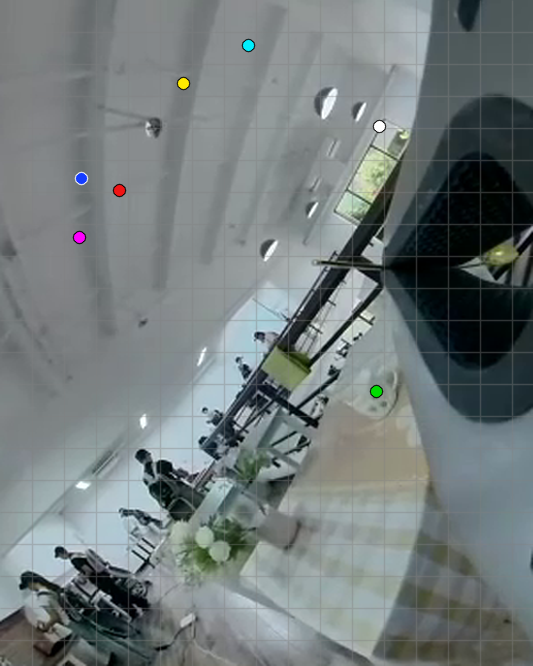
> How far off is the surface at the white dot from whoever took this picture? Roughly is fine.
Close to 4.4 meters.
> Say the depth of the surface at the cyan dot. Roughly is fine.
I'd say 2.1 meters.
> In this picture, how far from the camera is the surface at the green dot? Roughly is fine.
0.6 meters.
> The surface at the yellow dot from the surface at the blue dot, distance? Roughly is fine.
Roughly 1.5 meters in a straight line.
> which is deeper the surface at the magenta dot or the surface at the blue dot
That would be the surface at the magenta dot.
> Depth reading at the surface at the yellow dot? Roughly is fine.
Roughly 2.0 meters.
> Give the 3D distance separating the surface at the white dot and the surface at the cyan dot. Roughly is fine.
Looks like 3.6 meters.
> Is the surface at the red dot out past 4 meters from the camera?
no
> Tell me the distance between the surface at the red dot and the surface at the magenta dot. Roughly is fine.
They're about 0.7 meters apart.
